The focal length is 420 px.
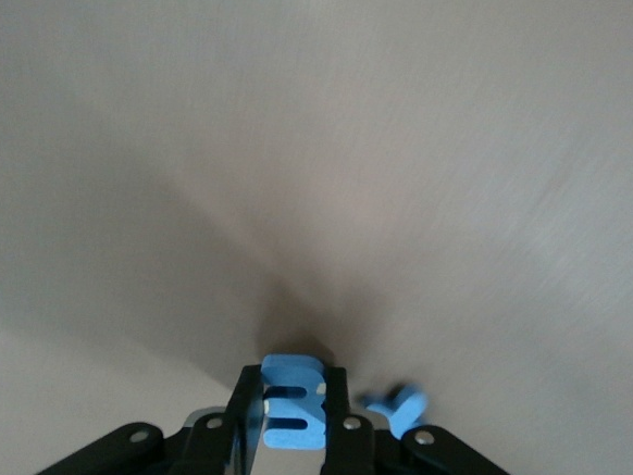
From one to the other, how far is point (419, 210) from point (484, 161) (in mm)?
26

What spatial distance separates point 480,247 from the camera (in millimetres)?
145

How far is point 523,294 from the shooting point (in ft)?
0.488

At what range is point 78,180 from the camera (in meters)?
0.145

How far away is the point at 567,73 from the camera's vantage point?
129 millimetres

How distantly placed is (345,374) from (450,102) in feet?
0.326

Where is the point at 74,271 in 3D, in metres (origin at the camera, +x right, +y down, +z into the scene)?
(-0.089, 0.012, 0.154)

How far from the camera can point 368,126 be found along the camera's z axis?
0.136 meters

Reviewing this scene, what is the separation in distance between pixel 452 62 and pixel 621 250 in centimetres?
8.7

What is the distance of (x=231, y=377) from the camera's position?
6.40 inches

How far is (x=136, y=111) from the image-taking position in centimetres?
13.8

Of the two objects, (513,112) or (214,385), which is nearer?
(513,112)

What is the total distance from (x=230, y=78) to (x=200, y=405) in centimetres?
12.3

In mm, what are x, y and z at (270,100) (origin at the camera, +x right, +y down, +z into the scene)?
(-15, -44, 135)

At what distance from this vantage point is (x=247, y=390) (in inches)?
5.47

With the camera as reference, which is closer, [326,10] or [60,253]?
[326,10]

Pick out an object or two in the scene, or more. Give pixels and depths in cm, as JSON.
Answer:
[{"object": "blue letter", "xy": [293, 403], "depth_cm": 15.3}]

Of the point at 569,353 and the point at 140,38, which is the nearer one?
the point at 140,38
